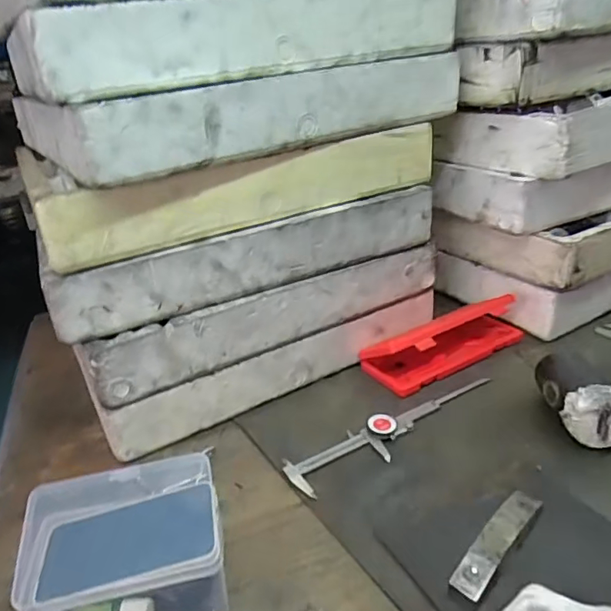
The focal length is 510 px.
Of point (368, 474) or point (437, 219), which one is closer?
point (368, 474)

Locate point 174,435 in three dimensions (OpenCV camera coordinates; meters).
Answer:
(-0.176, 0.173, 0.683)

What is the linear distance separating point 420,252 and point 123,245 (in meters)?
0.46

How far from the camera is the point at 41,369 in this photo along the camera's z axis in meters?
0.86

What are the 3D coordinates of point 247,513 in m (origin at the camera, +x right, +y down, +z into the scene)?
(-0.067, 0.235, 0.593)

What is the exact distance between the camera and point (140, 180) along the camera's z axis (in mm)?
524

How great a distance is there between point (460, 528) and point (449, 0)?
66.6 centimetres

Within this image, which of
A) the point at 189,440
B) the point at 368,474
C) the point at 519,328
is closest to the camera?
the point at 368,474

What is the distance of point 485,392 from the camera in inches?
29.67

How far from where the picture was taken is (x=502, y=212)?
2.635 ft

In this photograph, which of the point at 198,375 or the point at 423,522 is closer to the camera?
the point at 423,522

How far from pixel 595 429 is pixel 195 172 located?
0.55 m

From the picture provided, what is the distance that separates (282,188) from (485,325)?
0.45 metres

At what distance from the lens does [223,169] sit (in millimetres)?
581

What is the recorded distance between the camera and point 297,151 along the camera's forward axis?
627 millimetres

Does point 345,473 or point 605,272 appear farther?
point 605,272

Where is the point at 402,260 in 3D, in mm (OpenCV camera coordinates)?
(147, -70, 794)

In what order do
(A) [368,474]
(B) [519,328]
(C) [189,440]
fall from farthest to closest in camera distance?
(B) [519,328] → (C) [189,440] → (A) [368,474]

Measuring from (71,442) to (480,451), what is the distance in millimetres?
545

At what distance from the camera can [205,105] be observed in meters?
0.53

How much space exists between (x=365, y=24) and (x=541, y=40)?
9.64 inches

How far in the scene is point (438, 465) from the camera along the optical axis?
63.5 centimetres

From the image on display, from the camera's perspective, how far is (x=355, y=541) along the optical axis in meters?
0.55
